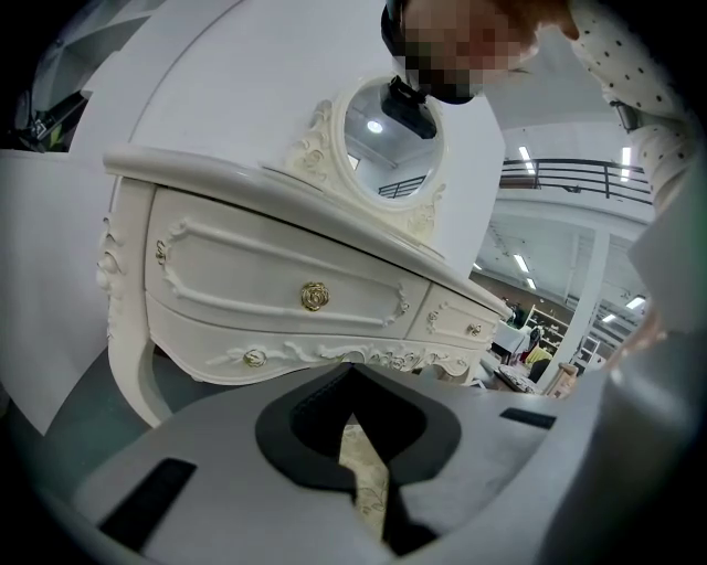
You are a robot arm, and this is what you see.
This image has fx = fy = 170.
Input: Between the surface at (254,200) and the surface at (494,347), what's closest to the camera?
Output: the surface at (254,200)
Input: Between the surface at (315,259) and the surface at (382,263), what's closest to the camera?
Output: the surface at (315,259)
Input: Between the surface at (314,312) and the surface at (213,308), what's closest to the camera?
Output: the surface at (213,308)
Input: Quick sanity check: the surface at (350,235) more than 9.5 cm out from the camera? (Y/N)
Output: Y
